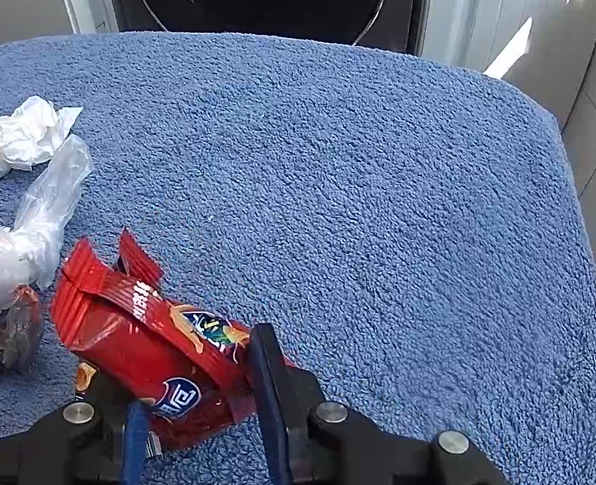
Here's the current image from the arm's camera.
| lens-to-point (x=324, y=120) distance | 249 millimeters |
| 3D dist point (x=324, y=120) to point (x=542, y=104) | 806 millimeters |
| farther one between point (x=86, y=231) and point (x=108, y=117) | Point (x=108, y=117) |
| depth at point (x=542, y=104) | 783 millimeters |
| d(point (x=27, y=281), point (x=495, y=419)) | 198 millimeters |
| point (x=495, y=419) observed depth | 144 millimeters |
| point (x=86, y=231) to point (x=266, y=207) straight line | 93 millimeters |
